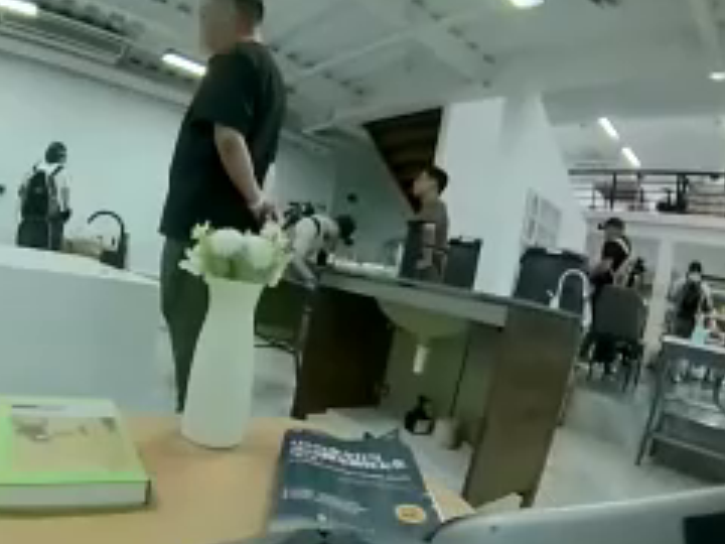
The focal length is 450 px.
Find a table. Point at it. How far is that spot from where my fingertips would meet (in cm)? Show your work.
Where the fingertips would meet: at (344, 522), depth ~ 11.0 cm
Table: at (515, 382), depth ~ 109.9 cm
Ahead = object depth - fingertip depth = 109.9 - 11.0 = 98.9 cm
Right of the fingertips ~ 50.7 cm
Down from the fingertips ~ 12.4 cm
Total distance = sqrt(ahead**2 + right**2 + down**2) = sqrt(98.9**2 + 50.7**2 + 12.4**2) = 111.8 cm
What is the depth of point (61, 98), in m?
4.069
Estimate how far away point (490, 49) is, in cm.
334.6
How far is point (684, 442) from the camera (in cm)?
217.0
